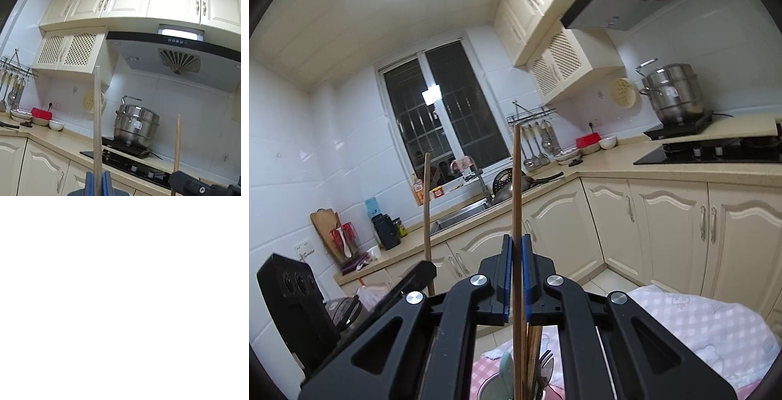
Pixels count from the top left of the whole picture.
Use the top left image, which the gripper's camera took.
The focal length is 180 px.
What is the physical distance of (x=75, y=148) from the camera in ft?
3.420

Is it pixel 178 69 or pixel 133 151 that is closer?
pixel 133 151

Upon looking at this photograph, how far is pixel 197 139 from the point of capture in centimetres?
122.1

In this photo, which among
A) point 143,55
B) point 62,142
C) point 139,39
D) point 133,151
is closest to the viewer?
point 133,151

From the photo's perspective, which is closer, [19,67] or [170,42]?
[170,42]

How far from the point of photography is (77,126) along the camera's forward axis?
1.614m

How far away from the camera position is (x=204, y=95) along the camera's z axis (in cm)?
128.4

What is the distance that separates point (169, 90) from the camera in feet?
4.584

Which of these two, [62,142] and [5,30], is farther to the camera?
[5,30]

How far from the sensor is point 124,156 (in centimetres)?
93.2

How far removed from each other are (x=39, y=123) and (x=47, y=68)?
1.780 ft

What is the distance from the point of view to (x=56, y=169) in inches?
36.46

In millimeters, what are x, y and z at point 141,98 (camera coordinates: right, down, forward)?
(179, -4, 1462)

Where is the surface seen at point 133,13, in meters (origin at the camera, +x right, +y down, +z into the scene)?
(0.110, -0.618, 1.178)

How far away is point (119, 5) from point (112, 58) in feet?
1.605

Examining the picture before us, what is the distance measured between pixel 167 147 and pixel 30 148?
1.010m

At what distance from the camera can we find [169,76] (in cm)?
142.4

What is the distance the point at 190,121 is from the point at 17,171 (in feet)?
4.414

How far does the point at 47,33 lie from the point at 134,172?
5.244 ft

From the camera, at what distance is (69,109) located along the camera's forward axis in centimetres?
169.3

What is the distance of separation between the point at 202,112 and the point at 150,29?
72.8 cm

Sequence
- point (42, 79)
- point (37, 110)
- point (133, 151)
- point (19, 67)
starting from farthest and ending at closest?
point (42, 79) → point (37, 110) → point (19, 67) → point (133, 151)

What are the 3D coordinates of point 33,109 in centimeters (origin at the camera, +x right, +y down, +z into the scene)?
(-89.8, 9.1, 166.1)
